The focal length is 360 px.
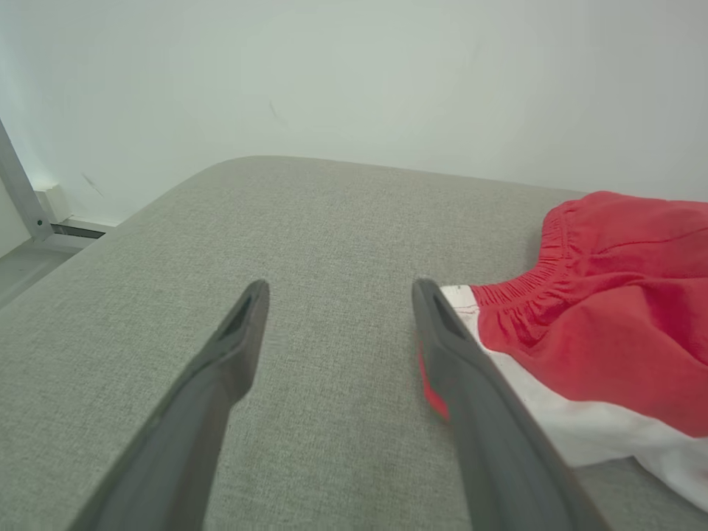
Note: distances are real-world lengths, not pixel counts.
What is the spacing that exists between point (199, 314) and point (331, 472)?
0.438ft

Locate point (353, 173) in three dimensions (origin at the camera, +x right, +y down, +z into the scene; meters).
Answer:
(-0.001, -0.112, 0.441)

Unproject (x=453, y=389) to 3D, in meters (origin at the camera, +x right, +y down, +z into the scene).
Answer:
(0.022, 0.028, 0.080)

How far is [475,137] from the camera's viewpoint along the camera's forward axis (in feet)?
1.993

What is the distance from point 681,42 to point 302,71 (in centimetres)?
54.6

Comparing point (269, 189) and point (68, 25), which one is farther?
point (68, 25)

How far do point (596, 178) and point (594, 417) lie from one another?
58.2cm

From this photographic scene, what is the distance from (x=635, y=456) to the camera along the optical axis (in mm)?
166

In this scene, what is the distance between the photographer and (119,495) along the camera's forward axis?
0.161 feet

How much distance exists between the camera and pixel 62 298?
25.0 cm

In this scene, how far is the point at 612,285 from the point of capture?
20.7 centimetres

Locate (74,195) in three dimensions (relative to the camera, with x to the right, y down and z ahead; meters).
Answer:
(-0.658, -0.166, 0.802)

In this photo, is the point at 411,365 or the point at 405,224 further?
the point at 405,224

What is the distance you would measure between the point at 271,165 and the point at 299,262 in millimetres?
241

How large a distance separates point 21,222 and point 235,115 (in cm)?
54.8

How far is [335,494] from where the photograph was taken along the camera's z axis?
157 millimetres

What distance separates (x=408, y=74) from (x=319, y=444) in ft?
1.873

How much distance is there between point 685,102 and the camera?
1.740 ft

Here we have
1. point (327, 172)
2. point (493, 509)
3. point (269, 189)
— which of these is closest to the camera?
point (493, 509)

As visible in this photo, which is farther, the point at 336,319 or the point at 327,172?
the point at 327,172

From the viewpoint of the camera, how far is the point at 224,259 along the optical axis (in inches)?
11.07

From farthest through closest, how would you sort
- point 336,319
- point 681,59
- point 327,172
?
point 681,59, point 327,172, point 336,319

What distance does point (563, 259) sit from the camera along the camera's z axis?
0.230 meters
